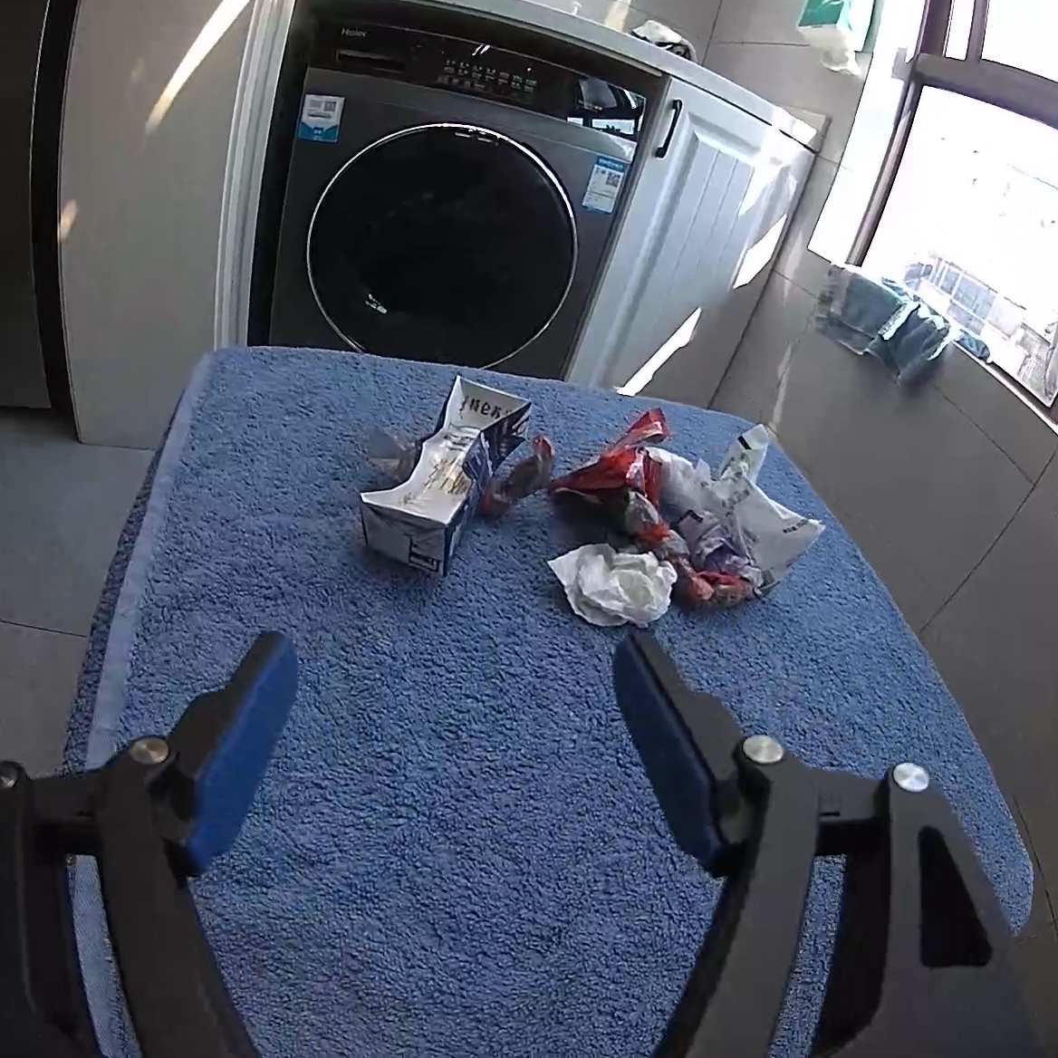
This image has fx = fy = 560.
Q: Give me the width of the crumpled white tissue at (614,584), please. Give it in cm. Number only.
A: 4.5
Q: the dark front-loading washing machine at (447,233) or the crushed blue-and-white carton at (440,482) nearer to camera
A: crushed blue-and-white carton
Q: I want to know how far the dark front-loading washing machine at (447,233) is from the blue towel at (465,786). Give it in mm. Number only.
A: 899
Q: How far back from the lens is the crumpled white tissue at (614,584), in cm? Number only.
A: 29.9
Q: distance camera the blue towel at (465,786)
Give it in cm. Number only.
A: 21.3
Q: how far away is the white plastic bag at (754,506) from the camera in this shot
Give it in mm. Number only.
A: 331
